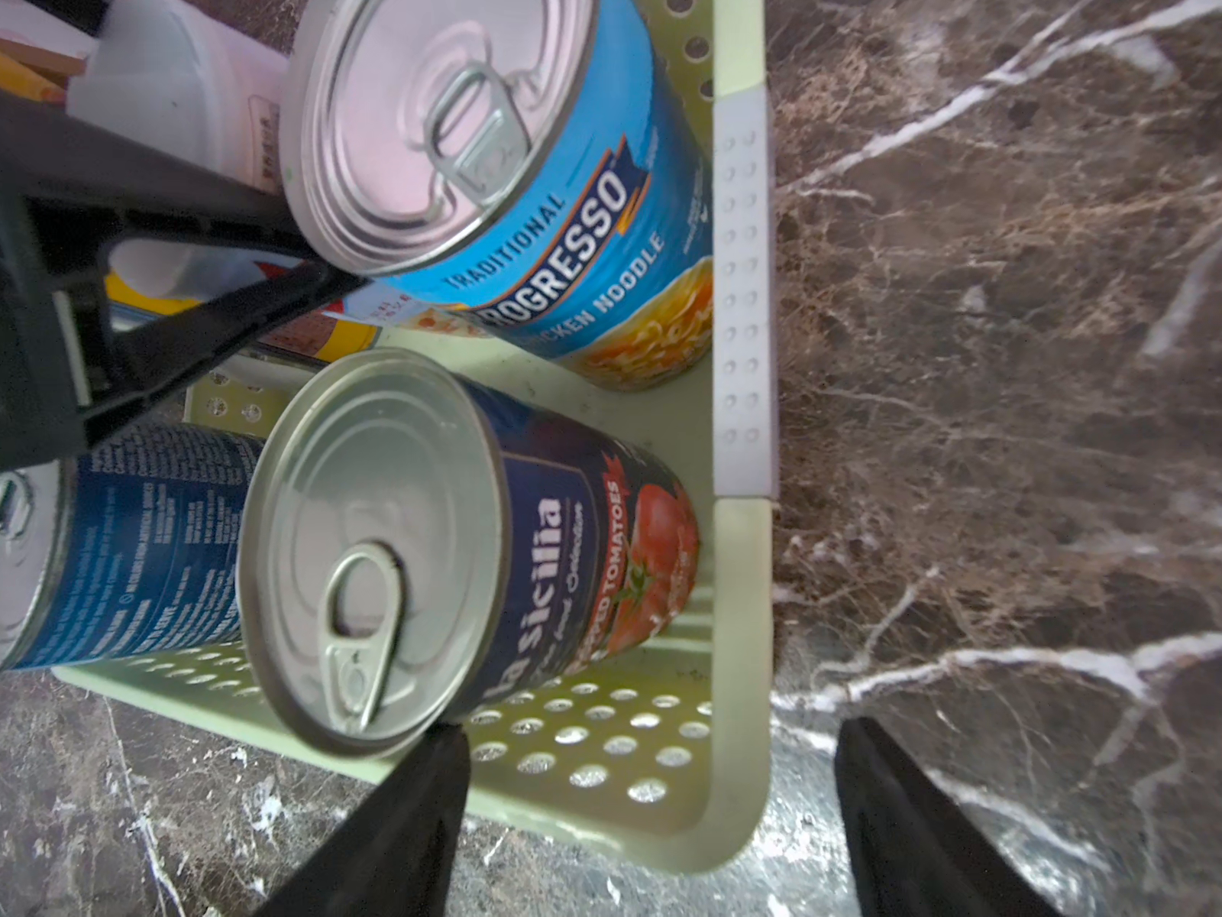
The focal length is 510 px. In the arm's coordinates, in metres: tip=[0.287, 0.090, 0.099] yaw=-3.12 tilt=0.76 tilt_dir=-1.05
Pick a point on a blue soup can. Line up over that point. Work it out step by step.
Blue soup can: at (93, 545)
Spot straight below the gripper: (756, 666)
Error right in the picture ≈ -0.175 m
Error up in the picture ≈ 0.035 m
Picture right, in the arm's axes = (cos(yaw), sin(yaw)) = (cos(-3.12), sin(-3.12)) = (-1.000, -0.022)
Picture up, in the arm's axes = (-sin(yaw), cos(yaw)) = (0.022, -1.000)
Move = error right × picture right + error up × picture up = -0.175 × (-1.000, -0.022) + 0.035 × (0.022, -1.000) = (0.176, -0.031) m
Goal = tip + move = (0.287, 0.090) + (0.176, -0.031) = (0.463, 0.059) m
Distance to move = √(0.176² + (-0.031)²) = 0.179 m
Already lined up (within 0.02 m)? 0.179 ≥ 0.02, so no
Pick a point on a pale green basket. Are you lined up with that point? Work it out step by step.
Pale green basket: at (622, 759)
Spot straight below the gripper: (756, 666)
Error right in the picture ≈ -0.020 m
Error up in the picture ≈ -0.013 m
Picture right, in the arm's axes = (cos(yaw), sin(yaw)) = (cos(-3.12), sin(-3.12)) = (-1.000, -0.022)
Picture up, in the arm's axes = (-sin(yaw), cos(yaw)) = (0.022, -1.000)
Move = error right × picture right + error up × picture up = -0.020 × (-1.000, -0.022) + (-0.013) × (0.022, -1.000) = (0.020, 0.013) m
Goal = tip + move = (0.287, 0.090) + (0.020, 0.013) = (0.307, 0.103) m
Distance to move = √(0.020² + 0.013²) = 0.024 m
Lined up (within 0.02 m)? 0.024 ≥ 0.02, so no
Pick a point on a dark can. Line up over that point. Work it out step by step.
Dark can: at (470, 549)
Spot straight below the gripper: (756, 666)
Error right in the picture ≈ -0.027 m
Error up in the picture ≈ 0.034 m
Picture right, in the arm's axes = (cos(yaw), sin(yaw)) = (cos(-3.12), sin(-3.12)) = (-1.000, -0.022)
Picture up, in the arm's axes = (-sin(yaw), cos(yaw)) = (0.022, -1.000)
Move = error right × picture right + error up × picture up = -0.027 × (-1.000, -0.022) + 0.034 × (0.022, -1.000) = (0.028, -0.033) m
Goal = tip + move = (0.287, 0.090) + (0.028, -0.033) = (0.315, 0.057) m
Distance to move = √(0.028² + (-0.033)²) = 0.043 m
Already lined up (within 0.02 m)? 0.043 ≥ 0.02, so no
